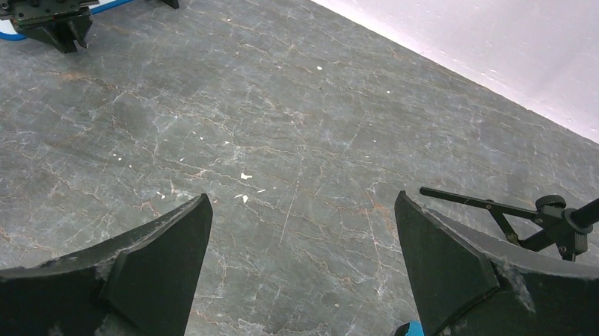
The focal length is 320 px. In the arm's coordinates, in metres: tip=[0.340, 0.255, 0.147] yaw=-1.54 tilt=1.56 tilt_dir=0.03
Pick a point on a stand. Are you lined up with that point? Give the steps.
Stand: pixel (564, 223)
Where the gripper would land if it went straight down: (272, 292)
Gap right in the image ≈ 0.224 m
Gap up in the image ≈ 0.044 m
Image right, in the arm's axes = (cos(yaw), sin(yaw)) = (cos(-1.54), sin(-1.54)) = (0.031, -1.000)
Image up, in the arm's axes = (-sin(yaw), cos(yaw)) = (1.000, 0.031)
Move = gap right × image right + gap up × image up = 0.224 × (0.031, -1.000) + 0.044 × (1.000, 0.031) = (0.051, -0.223) m
Target = tip + move = (0.340, 0.255) + (0.051, -0.223) = (0.391, 0.032) m
Distance to move = √(0.051² + (-0.223)²) = 0.229 m
Lined up (within 0.02 m)? 0.229 ≥ 0.02, so no
